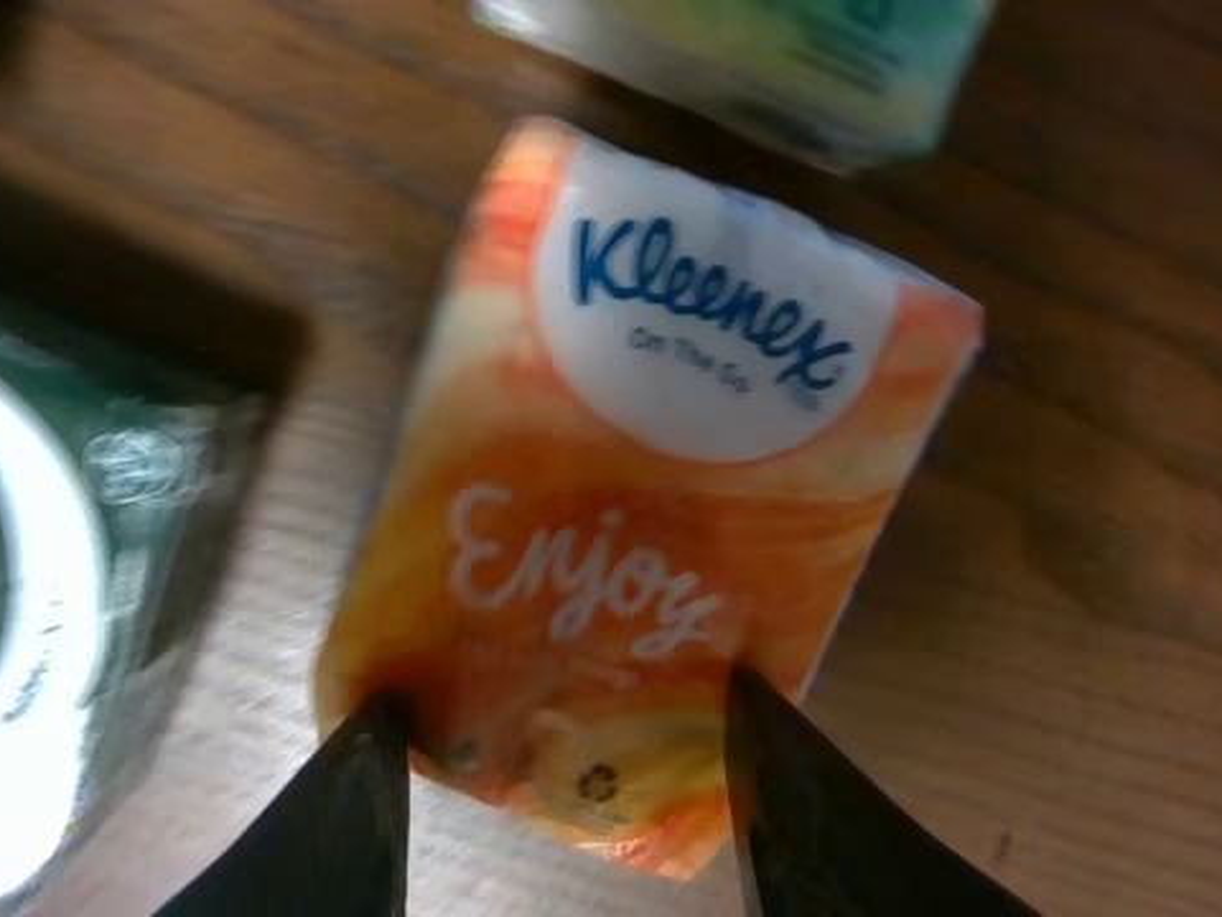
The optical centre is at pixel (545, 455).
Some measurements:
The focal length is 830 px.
Give me the signed offset of the small crinkled packet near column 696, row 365 from the camera along each of the axes x forward, y right, z up, in centimetres.
8.0, 1.5, 0.9
